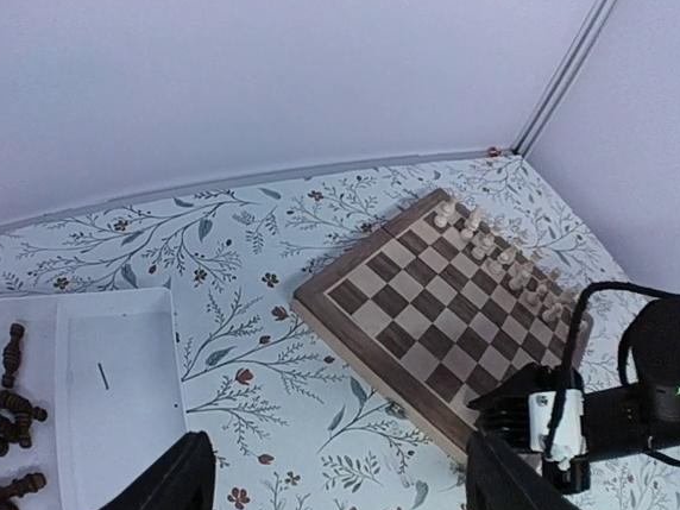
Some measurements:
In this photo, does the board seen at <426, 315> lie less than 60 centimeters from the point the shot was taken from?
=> yes
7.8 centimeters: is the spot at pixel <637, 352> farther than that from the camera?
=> yes
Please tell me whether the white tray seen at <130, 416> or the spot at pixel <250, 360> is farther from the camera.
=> spot at pixel <250, 360>
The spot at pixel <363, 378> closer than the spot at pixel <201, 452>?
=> no
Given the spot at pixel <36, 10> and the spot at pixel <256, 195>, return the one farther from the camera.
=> spot at pixel <256, 195>
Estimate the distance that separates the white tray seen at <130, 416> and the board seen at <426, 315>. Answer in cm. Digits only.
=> 28.9
